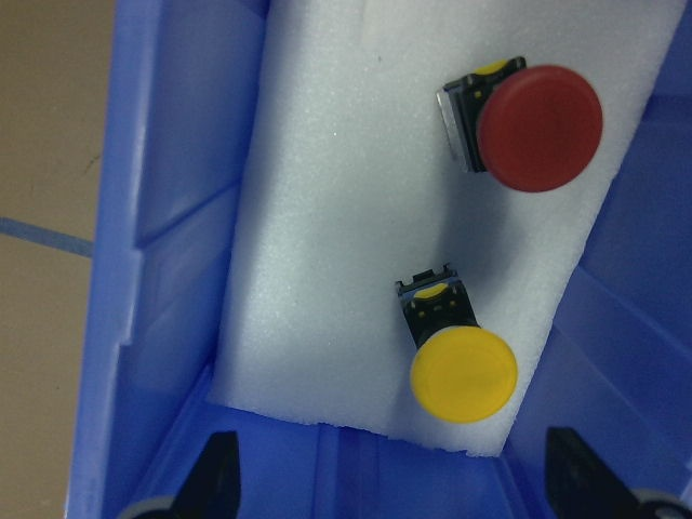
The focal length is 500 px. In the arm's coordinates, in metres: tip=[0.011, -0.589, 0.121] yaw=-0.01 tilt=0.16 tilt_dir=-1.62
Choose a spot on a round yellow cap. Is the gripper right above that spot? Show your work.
Round yellow cap: pixel (465, 372)
Where the gripper would land: (375, 322)
Gap right in the image ~ 0.029 m
Gap up in the image ~ 0.013 m (measured in the arm's xy plane; from this camera angle, the point appears below the landing spot)
Image right, in the arm's axes = (cos(yaw), sin(yaw)) = (cos(-0.01), sin(-0.01)) = (1.000, -0.010)
Image up, in the arm's axes = (-sin(yaw), cos(yaw)) = (0.010, 1.000)
Move = gap right * image right + gap up * image up = 0.029 * (1.000, -0.010) + 0.013 * (0.010, 1.000) = (0.029, 0.013) m
New position = tip + move = (0.011, -0.589) + (0.029, 0.013) = (0.040, -0.576) m
Distance to move = sqrt(0.029**2 + 0.013**2) = 0.032 m
Lined up (within 0.02 m)? 0.032 >= 0.02, so no
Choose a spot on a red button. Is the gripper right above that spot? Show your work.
Red button: pixel (542, 119)
Where the gripper would land: (375, 322)
Gap right in the image ~ 0.048 m
Gap up in the image ~ 0.098 m
Image right, in the arm's axes = (cos(yaw), sin(yaw)) = (cos(-0.01), sin(-0.01)) = (1.000, -0.010)
Image up, in the arm's axes = (-sin(yaw), cos(yaw)) = (0.010, 1.000)
Move = gap right * image right + gap up * image up = 0.048 * (1.000, -0.010) + 0.098 * (0.010, 1.000) = (0.049, 0.098) m
New position = tip + move = (0.011, -0.589) + (0.049, 0.098) = (0.060, -0.491) m
Distance to move = sqrt(0.049**2 + 0.098**2) = 0.110 m
Lined up (within 0.02 m)? 0.110 >= 0.02, so no
